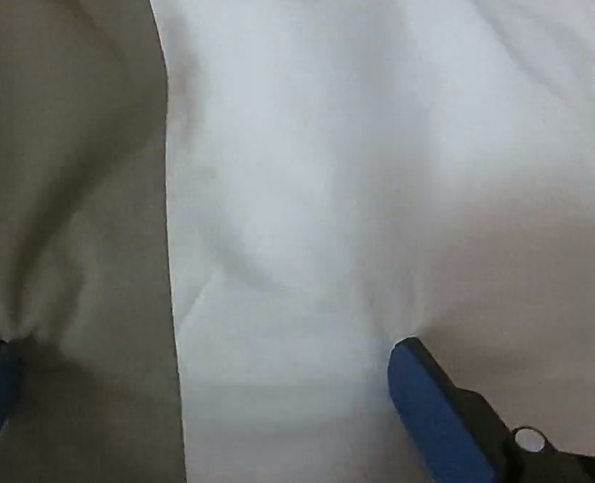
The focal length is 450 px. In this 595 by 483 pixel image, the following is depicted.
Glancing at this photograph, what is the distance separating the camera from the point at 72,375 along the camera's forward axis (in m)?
0.099

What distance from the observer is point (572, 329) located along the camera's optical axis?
0.138 metres

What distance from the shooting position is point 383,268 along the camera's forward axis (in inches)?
5.10

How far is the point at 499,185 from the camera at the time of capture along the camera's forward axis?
5.91 inches

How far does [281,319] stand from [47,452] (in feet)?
0.233

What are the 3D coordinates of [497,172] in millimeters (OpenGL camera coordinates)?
(75, 24, -152)

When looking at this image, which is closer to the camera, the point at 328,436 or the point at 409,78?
the point at 328,436

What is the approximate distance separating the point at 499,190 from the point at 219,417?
0.119 m

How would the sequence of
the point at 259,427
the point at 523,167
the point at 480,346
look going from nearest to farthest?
1. the point at 259,427
2. the point at 480,346
3. the point at 523,167

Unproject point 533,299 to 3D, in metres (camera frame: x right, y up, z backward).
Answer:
(0.083, -0.020, -0.137)

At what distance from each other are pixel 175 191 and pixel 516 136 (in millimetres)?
133

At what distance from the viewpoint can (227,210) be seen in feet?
0.414

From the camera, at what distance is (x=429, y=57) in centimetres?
16.9

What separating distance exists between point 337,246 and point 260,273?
24mm

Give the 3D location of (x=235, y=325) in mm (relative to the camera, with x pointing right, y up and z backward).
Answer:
(-16, -22, -115)

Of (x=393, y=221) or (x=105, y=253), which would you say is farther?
(x=393, y=221)

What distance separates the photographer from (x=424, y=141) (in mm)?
150

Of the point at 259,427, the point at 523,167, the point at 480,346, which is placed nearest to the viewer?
the point at 259,427

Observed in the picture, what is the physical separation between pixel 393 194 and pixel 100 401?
0.104 m

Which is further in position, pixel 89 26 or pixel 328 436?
pixel 89 26

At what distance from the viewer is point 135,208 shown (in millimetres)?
120

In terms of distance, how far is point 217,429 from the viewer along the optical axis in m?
0.103
